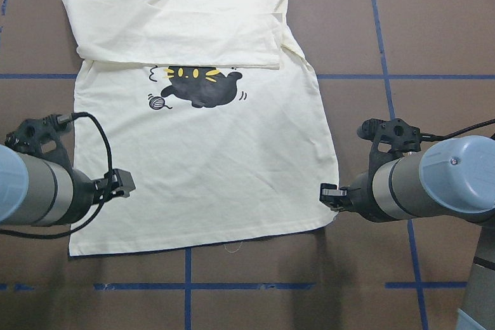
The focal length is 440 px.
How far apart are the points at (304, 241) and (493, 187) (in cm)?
40.1
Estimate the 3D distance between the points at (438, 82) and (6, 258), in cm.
88.8
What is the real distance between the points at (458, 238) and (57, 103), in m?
0.79
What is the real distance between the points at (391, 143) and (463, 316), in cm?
21.9
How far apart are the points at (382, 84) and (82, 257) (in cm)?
66.5
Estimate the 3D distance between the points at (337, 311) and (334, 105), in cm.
38.2
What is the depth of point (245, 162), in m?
0.83
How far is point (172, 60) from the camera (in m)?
0.91
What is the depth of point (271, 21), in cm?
92.2
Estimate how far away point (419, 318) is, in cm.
74.2
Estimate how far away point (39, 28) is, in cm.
93.3
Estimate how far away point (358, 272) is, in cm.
76.8
